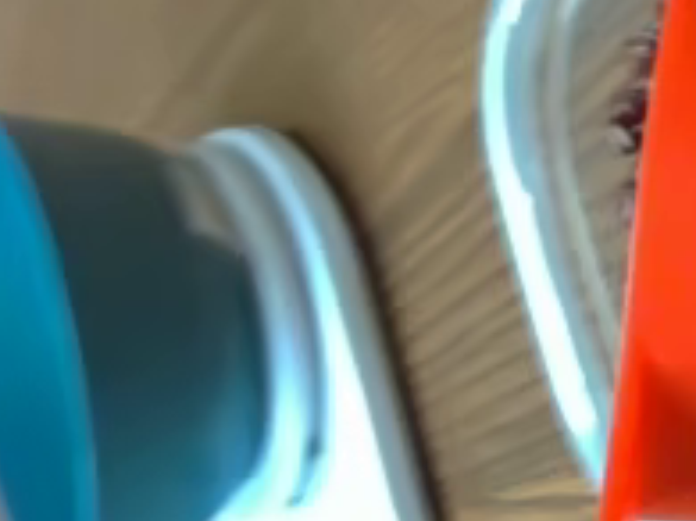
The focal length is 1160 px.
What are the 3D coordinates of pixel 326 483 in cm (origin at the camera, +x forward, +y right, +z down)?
(40.7, -0.6, 7.7)

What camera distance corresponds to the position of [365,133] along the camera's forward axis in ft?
1.323

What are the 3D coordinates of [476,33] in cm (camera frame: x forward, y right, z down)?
(33.7, 3.8, -6.5)

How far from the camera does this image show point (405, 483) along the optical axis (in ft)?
1.242

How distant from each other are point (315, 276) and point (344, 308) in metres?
0.014

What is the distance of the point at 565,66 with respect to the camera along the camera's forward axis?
19.6cm

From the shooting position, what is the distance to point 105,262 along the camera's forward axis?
36.0 cm

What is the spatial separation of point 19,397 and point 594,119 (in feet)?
1.137

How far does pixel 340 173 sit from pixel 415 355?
0.074m

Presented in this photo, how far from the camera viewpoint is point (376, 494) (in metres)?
0.378

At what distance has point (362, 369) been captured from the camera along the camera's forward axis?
1.265 feet

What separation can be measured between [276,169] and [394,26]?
0.220 feet

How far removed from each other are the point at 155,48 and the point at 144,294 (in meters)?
0.237

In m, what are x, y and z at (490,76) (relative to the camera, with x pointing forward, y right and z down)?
(0.201, 0.025, -0.032)

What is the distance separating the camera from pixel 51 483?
1.565ft

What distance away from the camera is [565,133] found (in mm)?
200

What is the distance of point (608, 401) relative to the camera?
7.50 inches
